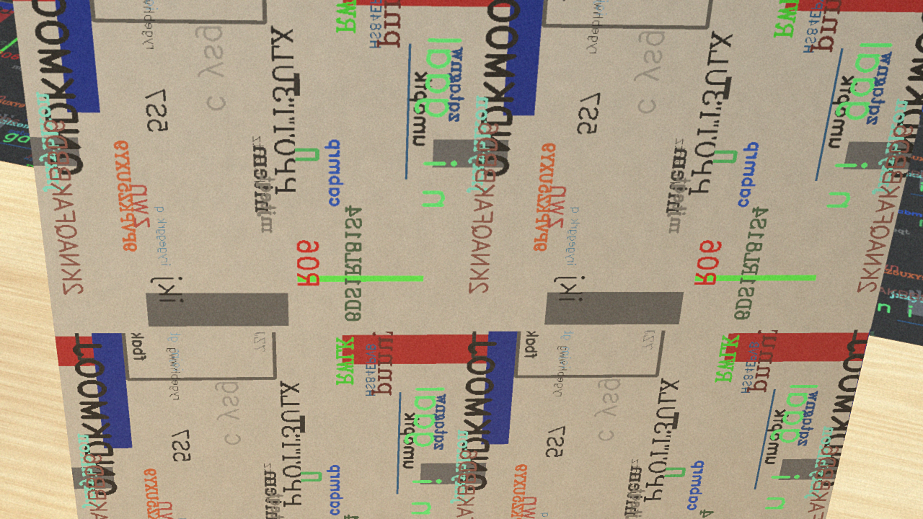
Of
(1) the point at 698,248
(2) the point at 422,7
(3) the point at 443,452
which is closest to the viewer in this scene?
(2) the point at 422,7

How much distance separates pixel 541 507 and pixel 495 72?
10.8 centimetres

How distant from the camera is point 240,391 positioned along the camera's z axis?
31.6 cm

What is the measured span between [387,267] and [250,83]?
4.7 centimetres

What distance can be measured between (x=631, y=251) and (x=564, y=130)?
0.031 meters

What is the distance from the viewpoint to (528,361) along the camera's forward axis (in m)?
0.317

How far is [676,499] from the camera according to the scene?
341 mm

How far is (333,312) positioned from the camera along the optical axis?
30.7cm

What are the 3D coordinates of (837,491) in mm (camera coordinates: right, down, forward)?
(111, 68, 453)

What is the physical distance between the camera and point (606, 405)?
325 mm

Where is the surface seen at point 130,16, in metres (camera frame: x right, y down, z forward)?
(-0.058, -0.043, 0.269)

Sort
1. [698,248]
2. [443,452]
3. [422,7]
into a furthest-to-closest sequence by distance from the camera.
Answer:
1. [443,452]
2. [698,248]
3. [422,7]

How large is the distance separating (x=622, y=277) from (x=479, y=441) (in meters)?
0.050

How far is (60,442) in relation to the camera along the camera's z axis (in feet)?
1.495

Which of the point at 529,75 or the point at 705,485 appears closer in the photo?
the point at 529,75

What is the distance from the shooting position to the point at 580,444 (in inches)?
13.01

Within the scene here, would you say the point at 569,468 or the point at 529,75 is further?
the point at 569,468

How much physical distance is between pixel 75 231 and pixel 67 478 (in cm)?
17.0

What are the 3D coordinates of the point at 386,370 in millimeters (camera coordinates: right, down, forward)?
(-15, 23, 316)

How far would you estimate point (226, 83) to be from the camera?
0.910ft

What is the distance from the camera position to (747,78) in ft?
0.932

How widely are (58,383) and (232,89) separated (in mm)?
229
